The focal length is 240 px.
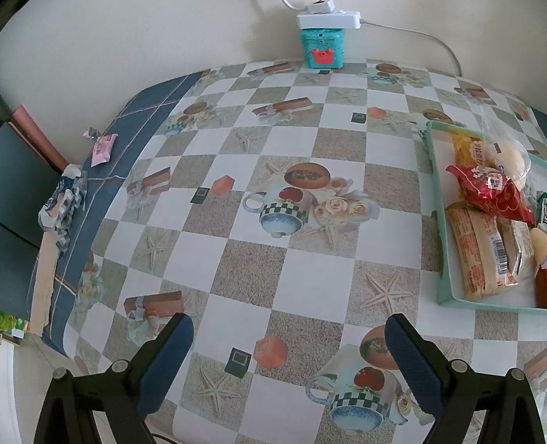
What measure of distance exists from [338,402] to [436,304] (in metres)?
0.124

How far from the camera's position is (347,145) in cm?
28.6

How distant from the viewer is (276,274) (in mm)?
224

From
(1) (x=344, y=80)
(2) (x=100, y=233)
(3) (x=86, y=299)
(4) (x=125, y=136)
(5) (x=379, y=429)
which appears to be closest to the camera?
(5) (x=379, y=429)

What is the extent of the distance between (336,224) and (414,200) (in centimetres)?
9.3

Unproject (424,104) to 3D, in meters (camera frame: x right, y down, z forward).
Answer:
(0.242, -0.203, 0.306)

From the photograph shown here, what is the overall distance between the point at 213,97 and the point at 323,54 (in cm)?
22.9

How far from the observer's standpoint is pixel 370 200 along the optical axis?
0.788 ft

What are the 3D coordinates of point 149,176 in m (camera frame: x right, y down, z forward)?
(-0.199, -0.076, 0.348)

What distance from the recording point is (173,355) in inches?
2.95

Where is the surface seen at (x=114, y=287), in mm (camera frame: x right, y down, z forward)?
(-211, 79, 261)

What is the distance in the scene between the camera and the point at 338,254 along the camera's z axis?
220 millimetres

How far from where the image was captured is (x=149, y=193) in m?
0.327

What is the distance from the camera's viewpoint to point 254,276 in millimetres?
227

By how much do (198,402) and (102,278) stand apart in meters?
0.219

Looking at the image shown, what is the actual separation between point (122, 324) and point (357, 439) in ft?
0.919

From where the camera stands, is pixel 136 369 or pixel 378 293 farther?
pixel 378 293

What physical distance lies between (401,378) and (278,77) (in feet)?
1.664

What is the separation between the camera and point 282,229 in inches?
9.70

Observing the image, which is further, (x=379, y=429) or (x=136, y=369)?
(x=379, y=429)

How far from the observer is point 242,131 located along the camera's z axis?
34.4cm

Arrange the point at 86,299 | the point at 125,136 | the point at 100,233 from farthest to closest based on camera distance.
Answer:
the point at 125,136 > the point at 100,233 > the point at 86,299

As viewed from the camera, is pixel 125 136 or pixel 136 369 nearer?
pixel 136 369
